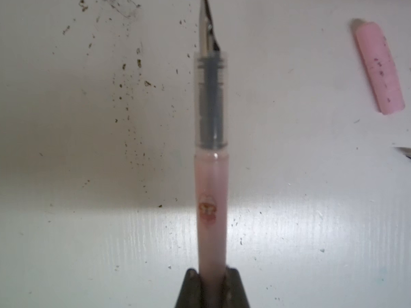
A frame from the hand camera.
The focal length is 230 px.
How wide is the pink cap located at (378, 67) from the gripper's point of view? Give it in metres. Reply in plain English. I'd estimate 0.020 m.
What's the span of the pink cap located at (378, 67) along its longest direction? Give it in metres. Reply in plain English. It comes to about 0.063 m.
